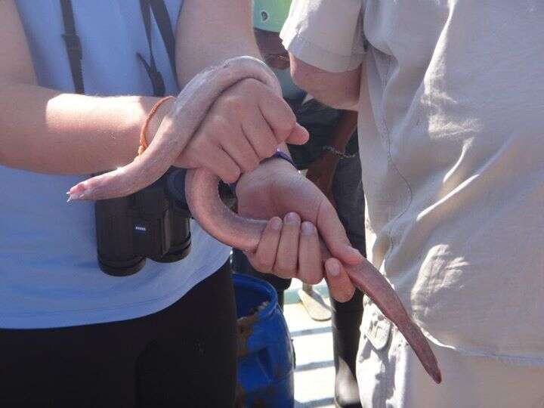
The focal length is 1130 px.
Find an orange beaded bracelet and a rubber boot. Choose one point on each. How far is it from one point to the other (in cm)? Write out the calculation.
Orange beaded bracelet: pixel (147, 122), depth ≈ 117.2 cm
Rubber boot: pixel (346, 349), depth ≈ 240.5 cm
Gap across the image ≈ 48.6 cm
Depth gap = 240.5 - 117.2 = 123.3 cm
Straight-line distance = √(gap across the image² + depth gap²) = √(48.6² + 123.3²) = 132.5 cm
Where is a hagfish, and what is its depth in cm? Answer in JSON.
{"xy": [214, 205], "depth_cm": 121.5}
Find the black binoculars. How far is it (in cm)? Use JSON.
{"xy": [143, 226], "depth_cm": 137.7}
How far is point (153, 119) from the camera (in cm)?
117.0
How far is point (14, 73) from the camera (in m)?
1.22
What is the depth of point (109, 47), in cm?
132.3
